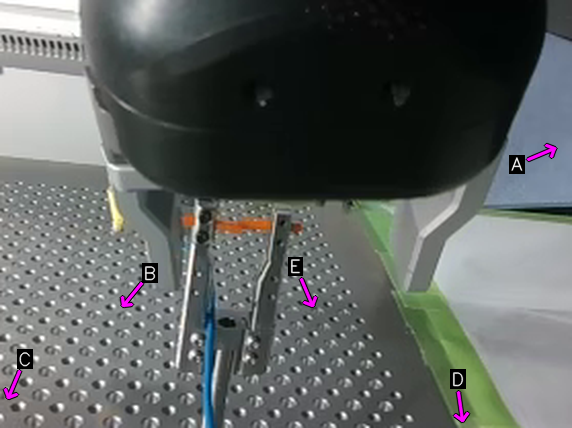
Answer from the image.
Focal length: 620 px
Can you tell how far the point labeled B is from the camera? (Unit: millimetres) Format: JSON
{"answer_mm": 422}

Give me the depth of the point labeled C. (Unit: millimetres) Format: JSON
{"answer_mm": 325}

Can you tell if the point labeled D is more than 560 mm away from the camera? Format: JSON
{"answer": false}

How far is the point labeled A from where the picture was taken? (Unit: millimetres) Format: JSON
{"answer_mm": 855}

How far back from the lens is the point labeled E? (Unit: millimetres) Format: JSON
{"answer_mm": 465}

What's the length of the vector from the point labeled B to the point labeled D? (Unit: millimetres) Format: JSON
{"answer_mm": 230}

